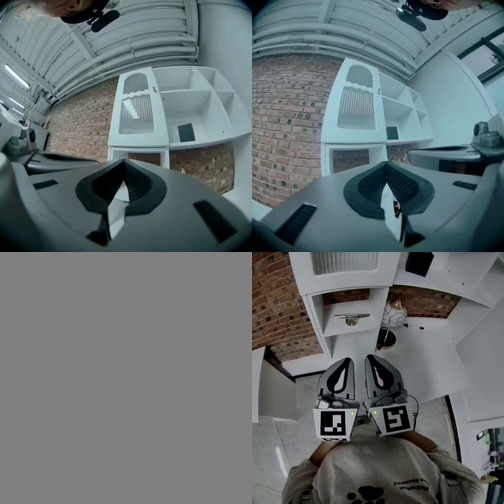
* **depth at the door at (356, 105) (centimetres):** 37.3
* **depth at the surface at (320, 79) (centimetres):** 62.8
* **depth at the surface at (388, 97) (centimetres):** 94.8
